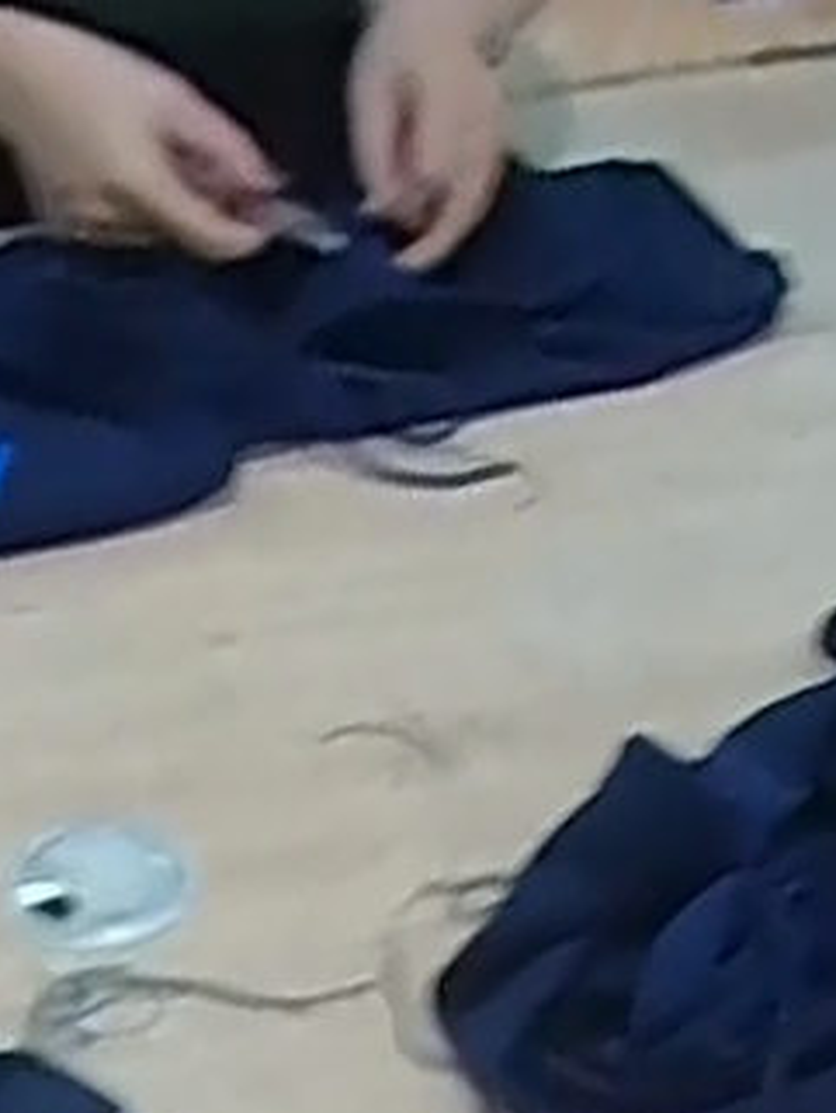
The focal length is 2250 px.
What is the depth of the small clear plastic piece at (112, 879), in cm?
75.9
